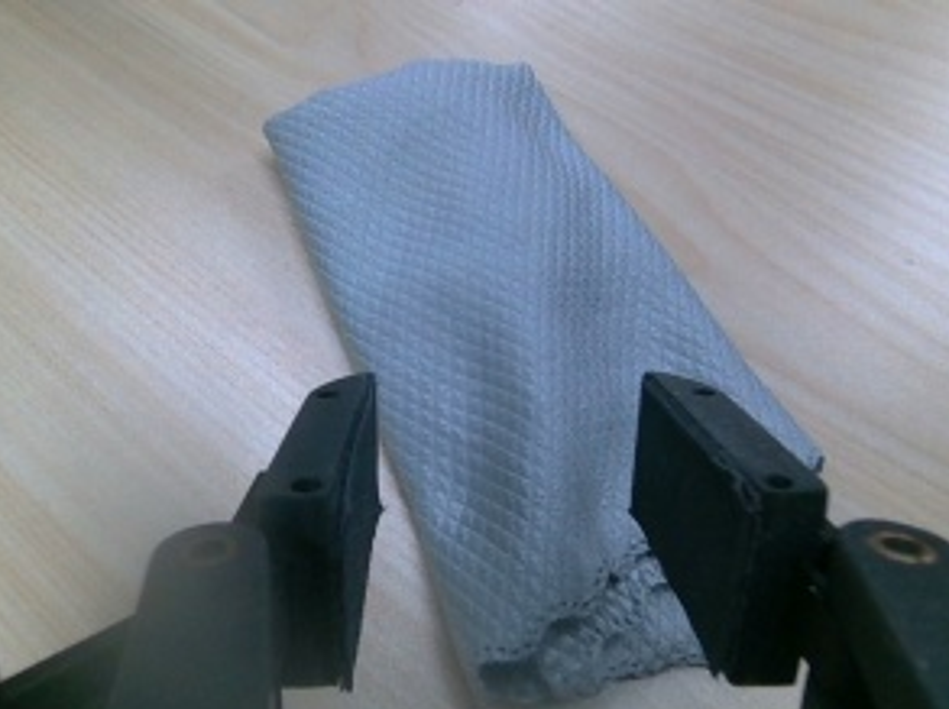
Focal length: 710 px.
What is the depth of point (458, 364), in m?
0.134
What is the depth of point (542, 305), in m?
0.135
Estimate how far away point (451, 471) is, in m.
0.129
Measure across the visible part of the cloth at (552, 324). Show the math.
Actual size ≈ 13.8 cm
Opposite edges: (456, 63), (679, 664)
Size in pixels = √((679 - 456)² + (664 - 63)²) = 641 px
